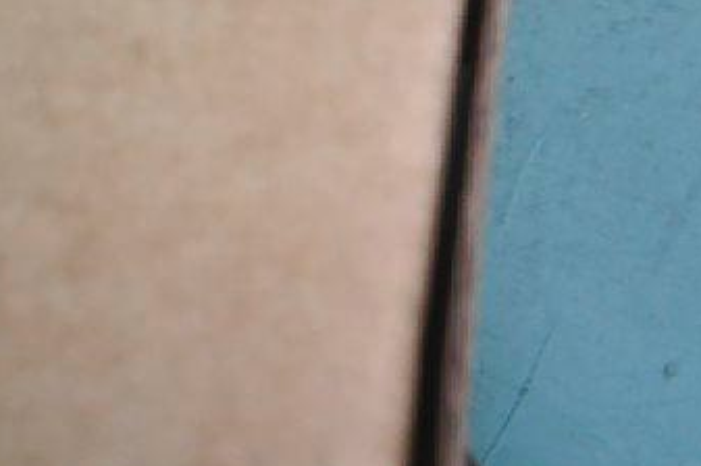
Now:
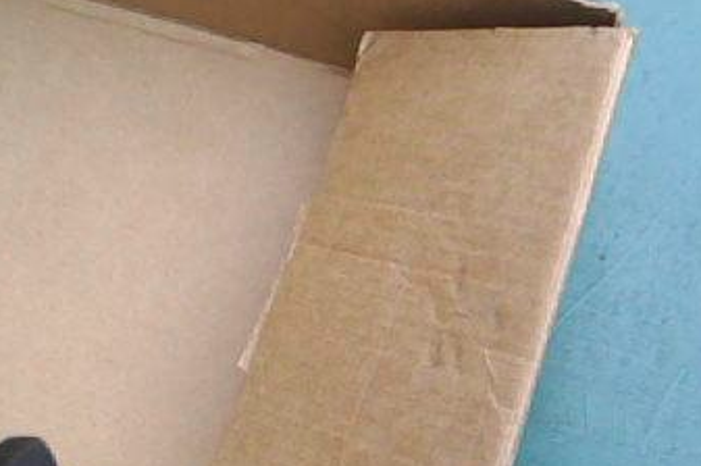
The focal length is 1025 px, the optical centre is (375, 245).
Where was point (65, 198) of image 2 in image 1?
out of view
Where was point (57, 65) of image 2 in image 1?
out of view
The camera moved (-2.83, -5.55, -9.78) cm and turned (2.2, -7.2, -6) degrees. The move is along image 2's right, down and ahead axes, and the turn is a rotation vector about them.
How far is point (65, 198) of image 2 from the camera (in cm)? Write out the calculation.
In image 1: out of view, so can't triangulate
Estimated depth ≈ 40.0 cm
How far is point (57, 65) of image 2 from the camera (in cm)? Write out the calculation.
In image 1: out of view, so can't triangulate
Estimated depth ≈ 41.2 cm
